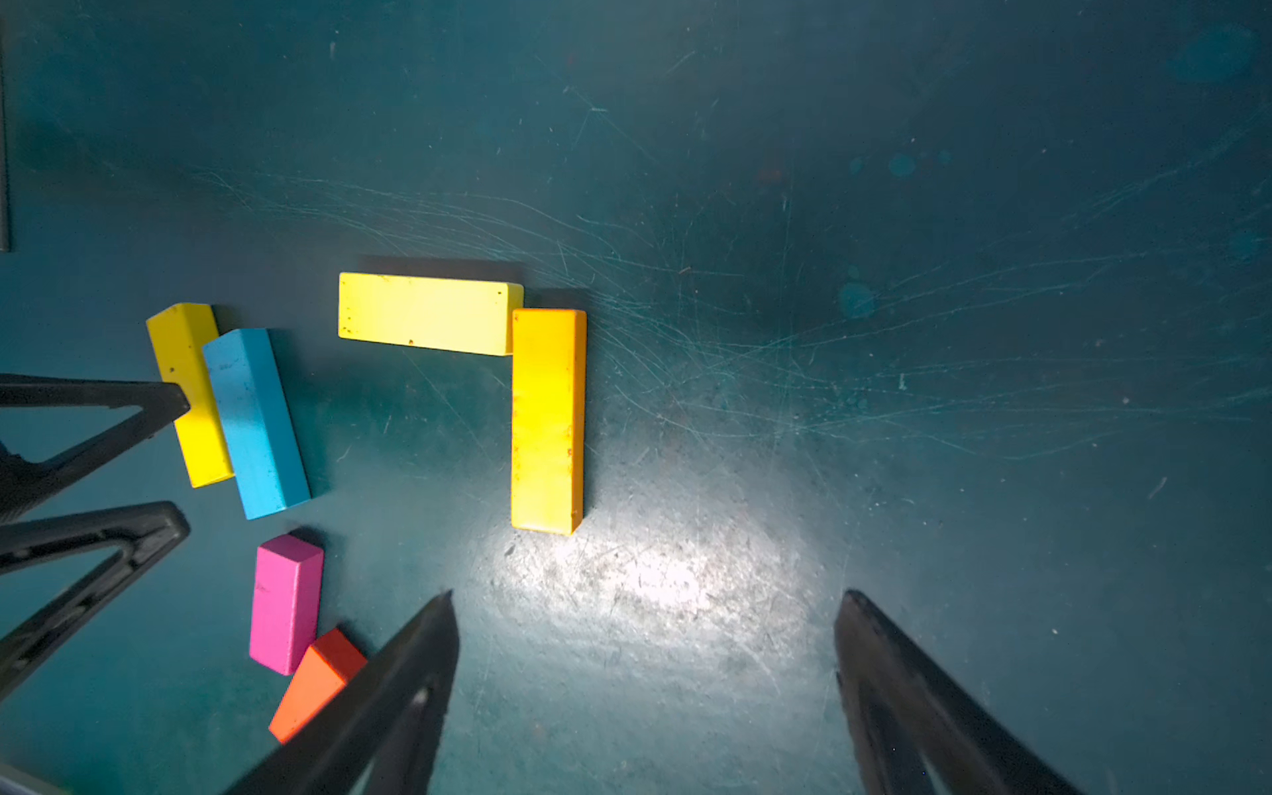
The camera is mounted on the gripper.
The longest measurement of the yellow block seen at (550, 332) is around 3.4 inches.
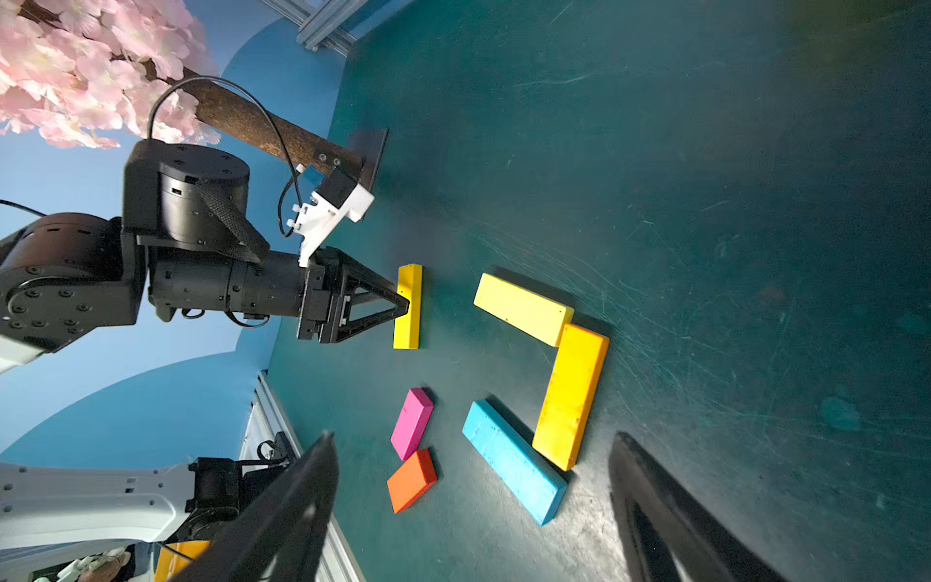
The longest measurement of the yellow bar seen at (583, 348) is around 3.5 inches.
